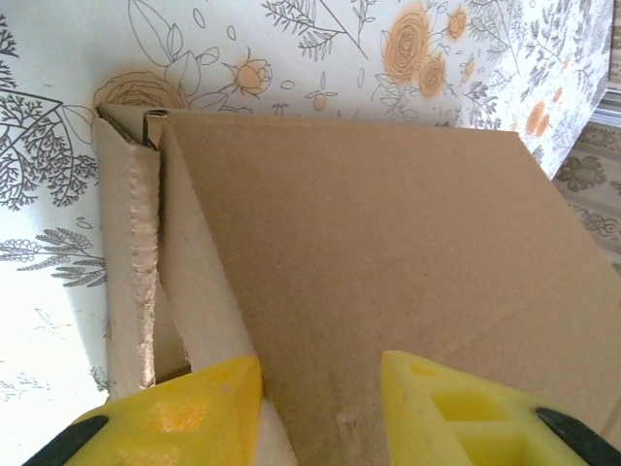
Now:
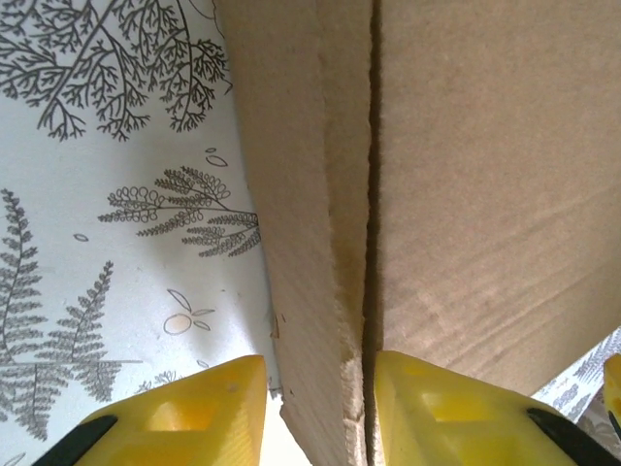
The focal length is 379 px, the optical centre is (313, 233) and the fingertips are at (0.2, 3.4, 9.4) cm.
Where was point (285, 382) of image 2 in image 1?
[111, 375]
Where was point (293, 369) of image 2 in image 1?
[116, 360]
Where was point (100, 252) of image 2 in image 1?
out of view
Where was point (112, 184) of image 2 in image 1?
[2, 237]
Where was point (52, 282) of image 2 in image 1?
out of view
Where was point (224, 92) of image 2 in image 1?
[94, 184]
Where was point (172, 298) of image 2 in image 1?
[37, 315]
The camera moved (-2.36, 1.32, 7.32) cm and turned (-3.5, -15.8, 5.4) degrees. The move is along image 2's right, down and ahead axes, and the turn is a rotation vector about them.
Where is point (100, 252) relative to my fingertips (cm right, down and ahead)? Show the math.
Match in image 1: out of view, so can't triangulate
Depth by eye ≈ 9.9 cm
Right of the camera = (x - centre x) · depth / focal length = (100 - 313) · 9.9 / 379 = -5.6 cm
Down from the camera = (y - centre y) · depth / focal length = (252 - 233) · 9.9 / 379 = 0.5 cm
From the fingertips = (right, down, depth) - fingertips = (-5.6, 0.5, 9.9) - (0.2, 3.4, 9.4) = (-5.8, -2.9, 0.5) cm
Is that point where the fingertips would close? no
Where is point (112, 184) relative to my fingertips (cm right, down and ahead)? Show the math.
Match in image 1: (2, 237)
Lens distortion: small
Corrected for the turn = (2, 237) rotated by (3.5, 15.8, -5.4) degrees = (148, 235)
Parallax in y = 235 - 184 = 51 px
Pixels from centre = 235 - 233 = 2 px
Depth = (focal length · move down - pixels from centre · move ahead) / parallax = (379 · 1.32 - 2 · 7.32) / 51 = (500.28 - 14.64) / 51 = 485.64 / 51 = 9.5 cm
Right of the camera = (x - centre x) · depth / focal length = (112 - 313) · 9.5 / 379 = -5.0 cm
Down from the camera = (y - centre y) · depth / focal length = (184 - 233) · 9.5 / 379 = -1.2 cm
From the fingertips = (right, down, depth) - fingertips = (-5.0, -1.2, 9.5) - (0.2, 3.4, 9.4) = (-5.2, -4.6, 0.1) cm
Is that point where the fingertips would close? no
